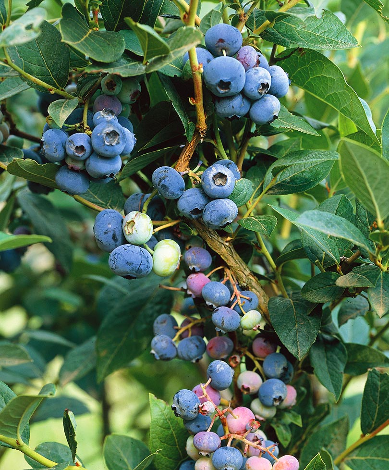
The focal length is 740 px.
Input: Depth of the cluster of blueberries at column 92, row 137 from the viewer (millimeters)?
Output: 258
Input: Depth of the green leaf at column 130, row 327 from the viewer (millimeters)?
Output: 374
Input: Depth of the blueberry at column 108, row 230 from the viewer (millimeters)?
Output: 270
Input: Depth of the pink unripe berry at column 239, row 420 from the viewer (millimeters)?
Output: 274
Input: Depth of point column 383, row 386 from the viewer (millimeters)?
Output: 306
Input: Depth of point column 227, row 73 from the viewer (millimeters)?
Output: 251
